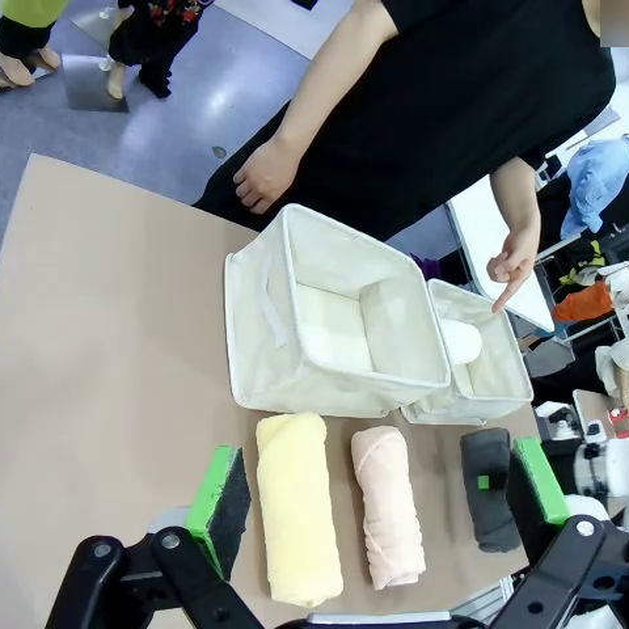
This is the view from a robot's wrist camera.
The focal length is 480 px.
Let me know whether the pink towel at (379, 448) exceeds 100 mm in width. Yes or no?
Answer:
no
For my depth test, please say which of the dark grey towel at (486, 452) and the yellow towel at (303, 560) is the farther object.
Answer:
the dark grey towel
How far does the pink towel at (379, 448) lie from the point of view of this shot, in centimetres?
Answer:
around 60.4 cm
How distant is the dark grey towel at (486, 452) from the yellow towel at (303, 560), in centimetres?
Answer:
around 39.7 cm
